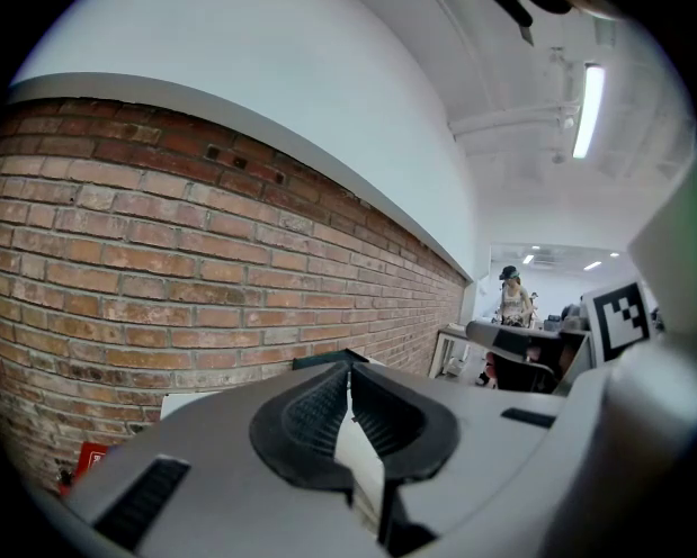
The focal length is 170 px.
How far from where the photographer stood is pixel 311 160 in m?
0.419

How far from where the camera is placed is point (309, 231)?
53.1cm

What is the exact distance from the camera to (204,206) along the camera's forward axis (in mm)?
320

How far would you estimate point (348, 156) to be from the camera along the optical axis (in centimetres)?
43.0

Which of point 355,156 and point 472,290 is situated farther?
point 472,290

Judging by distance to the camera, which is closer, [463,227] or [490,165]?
[463,227]

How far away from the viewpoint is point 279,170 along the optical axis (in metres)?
0.436

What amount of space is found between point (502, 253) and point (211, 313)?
589.3 centimetres

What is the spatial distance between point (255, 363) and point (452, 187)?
1.744 meters

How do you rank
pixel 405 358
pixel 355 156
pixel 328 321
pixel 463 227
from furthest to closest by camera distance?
pixel 463 227 → pixel 405 358 → pixel 328 321 → pixel 355 156

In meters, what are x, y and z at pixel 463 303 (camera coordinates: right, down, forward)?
(1.960, 0.415, 2.563)

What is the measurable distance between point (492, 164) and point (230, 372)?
3653 mm

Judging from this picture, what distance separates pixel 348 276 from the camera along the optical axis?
0.671m

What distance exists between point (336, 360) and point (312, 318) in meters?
0.180

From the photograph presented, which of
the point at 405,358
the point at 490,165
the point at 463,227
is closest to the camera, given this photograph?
the point at 405,358

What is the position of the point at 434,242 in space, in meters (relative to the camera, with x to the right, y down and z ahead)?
(0.537, -0.231, 0.988)

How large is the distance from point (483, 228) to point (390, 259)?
2.829 m

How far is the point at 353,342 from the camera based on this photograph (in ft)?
2.377

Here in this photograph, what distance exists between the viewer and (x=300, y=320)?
53.7cm

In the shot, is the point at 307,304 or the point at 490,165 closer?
the point at 307,304

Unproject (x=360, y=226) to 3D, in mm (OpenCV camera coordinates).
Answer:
(52, -220, 692)

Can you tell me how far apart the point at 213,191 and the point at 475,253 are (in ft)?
10.593

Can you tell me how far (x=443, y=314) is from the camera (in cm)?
169.7
